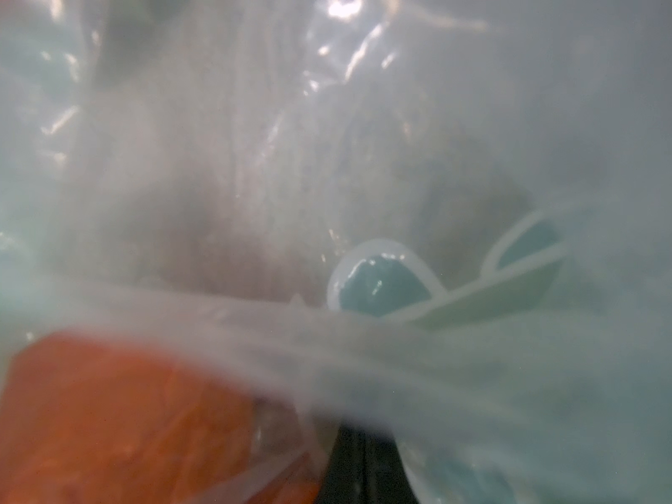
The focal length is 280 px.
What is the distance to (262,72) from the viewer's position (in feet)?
0.226

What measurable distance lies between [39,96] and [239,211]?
6.0cm

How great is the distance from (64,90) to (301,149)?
0.068 meters

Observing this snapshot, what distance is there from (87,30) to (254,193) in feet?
0.182

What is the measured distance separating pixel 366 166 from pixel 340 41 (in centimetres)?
2.6

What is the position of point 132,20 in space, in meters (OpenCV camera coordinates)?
(-0.050, -0.054, 0.074)

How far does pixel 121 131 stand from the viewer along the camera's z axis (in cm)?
8.3

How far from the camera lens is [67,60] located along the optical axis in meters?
0.080

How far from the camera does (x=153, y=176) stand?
0.085 m

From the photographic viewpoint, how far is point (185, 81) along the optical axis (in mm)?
76

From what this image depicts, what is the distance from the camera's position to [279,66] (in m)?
0.068

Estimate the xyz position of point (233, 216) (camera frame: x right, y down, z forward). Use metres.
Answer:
(-0.029, -0.010, 0.083)

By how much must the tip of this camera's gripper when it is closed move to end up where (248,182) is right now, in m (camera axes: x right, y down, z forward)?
(-0.032, -0.068, -0.017)

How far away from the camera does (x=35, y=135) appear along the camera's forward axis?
86mm

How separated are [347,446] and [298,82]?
0.084 meters

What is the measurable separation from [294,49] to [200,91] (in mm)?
28

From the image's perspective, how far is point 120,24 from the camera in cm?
7.5

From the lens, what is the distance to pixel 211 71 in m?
0.073

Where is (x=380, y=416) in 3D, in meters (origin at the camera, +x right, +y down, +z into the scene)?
(0.014, 0.047, 0.087)

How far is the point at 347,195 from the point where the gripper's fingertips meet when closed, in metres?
0.067
